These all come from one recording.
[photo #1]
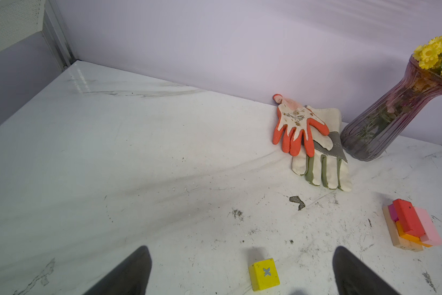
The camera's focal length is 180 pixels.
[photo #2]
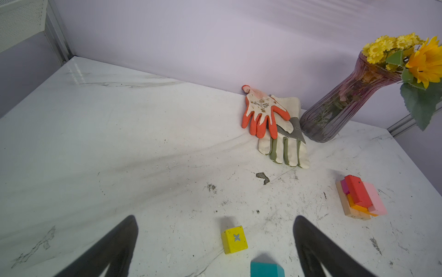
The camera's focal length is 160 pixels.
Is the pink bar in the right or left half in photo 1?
right
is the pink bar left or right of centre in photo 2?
right
